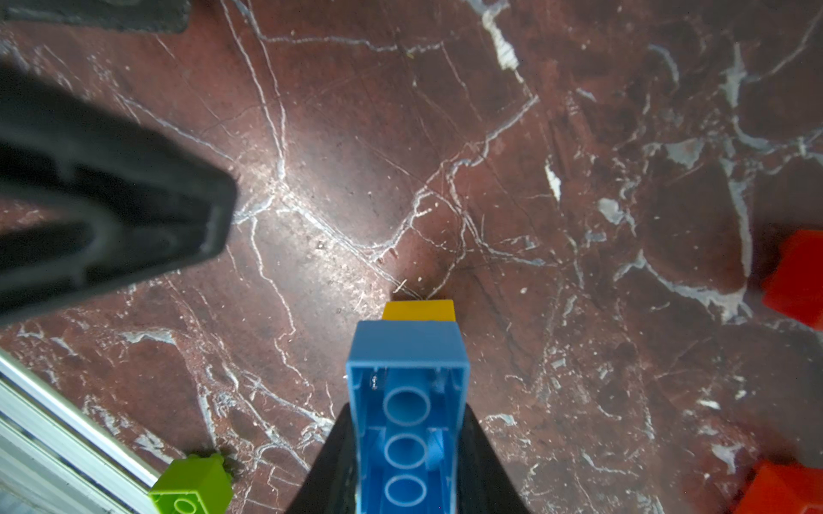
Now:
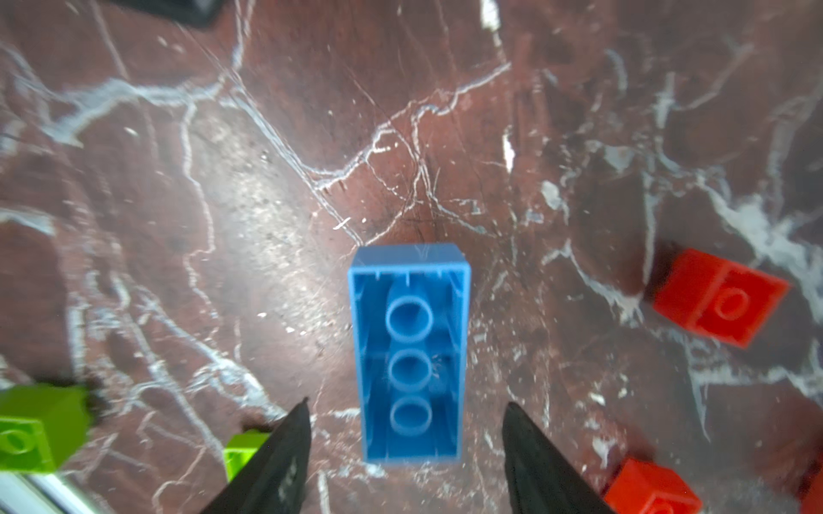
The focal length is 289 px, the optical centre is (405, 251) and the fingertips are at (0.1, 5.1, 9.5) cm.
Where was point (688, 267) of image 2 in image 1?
[801, 249]
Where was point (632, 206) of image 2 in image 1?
[714, 198]
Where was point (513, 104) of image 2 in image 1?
[550, 133]
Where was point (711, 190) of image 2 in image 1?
[817, 155]
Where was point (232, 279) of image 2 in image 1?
[315, 352]
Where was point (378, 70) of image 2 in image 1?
[406, 143]
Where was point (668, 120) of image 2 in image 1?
[741, 96]
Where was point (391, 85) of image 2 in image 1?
[421, 152]
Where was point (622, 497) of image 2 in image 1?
[761, 506]
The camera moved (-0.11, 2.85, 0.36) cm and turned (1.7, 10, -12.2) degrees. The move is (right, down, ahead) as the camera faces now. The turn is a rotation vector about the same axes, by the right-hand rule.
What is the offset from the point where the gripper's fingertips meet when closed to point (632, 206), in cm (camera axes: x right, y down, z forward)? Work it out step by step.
In image 1: (714, 198)
Lens distortion: small
Corrected for the turn = (714, 198) rotated by (-1.7, -10, 12.2) degrees = (624, 266)
Disparity in y = 266 - 206 = 60 px
Pixels from centre = 266 - 251 = 15 px
Depth = (focal length * move down - pixels from centre * move ahead) / disparity = (289 * 2.85 - 15 * 0.36) / 60 = (823.65 - 5.4) / 60 = 818.25 / 60 = 13.6 cm
Right of the camera = (x - centre x) * depth / focal length = (632 - 405) * 13.6 / 289 = 10.7 cm
Down from the camera = (y - centre y) * depth / focal length = (206 - 251) * 13.6 / 289 = -2.1 cm
Offset = (right, down, depth) - fingertips = (10.7, -2.1, 13.6) - (0.1, 5.1, 9.5) = (10.6, -7.2, 4.1) cm
Between the fingers? no
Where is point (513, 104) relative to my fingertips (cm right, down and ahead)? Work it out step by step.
In image 1: (550, 133)
Lens distortion: small
Corrected for the turn = (550, 133) rotated by (-1.7, -10, 12.2) degrees = (509, 176)
Disparity in y = 176 - 104 = 72 px
Pixels from centre = 176 - 251 = -75 px
Depth = (focal length * move down - pixels from centre * move ahead) / disparity = (289 * 2.85 - (-75) * 0.36) / 72 = (823.65 - (-27)) / 72 = 850.65 / 72 = 11.8 cm
Right of the camera ~ 4.4 cm
Down from the camera ~ -5.6 cm
Offset = (right, down, depth) - fingertips = (4.4, -5.6, 11.8) - (0.1, 5.1, 9.5) = (4.3, -10.7, 2.3) cm
Between the fingers? no
